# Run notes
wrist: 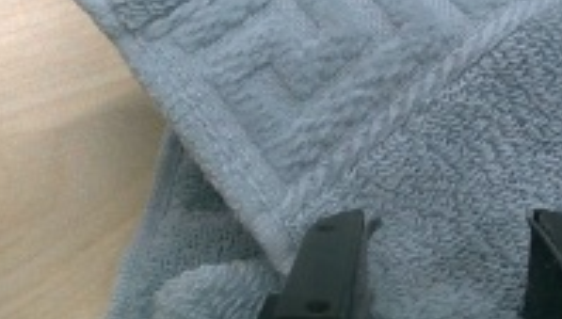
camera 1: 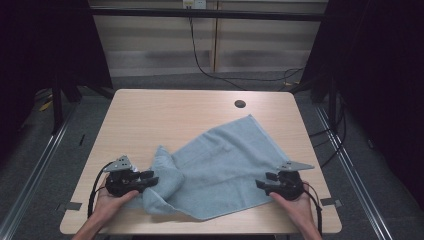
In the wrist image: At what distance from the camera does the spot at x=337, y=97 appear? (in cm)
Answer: Roughly 15.2 centimeters
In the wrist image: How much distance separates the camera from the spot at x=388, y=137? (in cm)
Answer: Roughly 14.0 centimeters
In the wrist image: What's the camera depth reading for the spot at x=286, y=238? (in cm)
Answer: Roughly 12.0 centimeters
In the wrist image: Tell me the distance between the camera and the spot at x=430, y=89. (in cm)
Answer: Roughly 14.6 centimeters
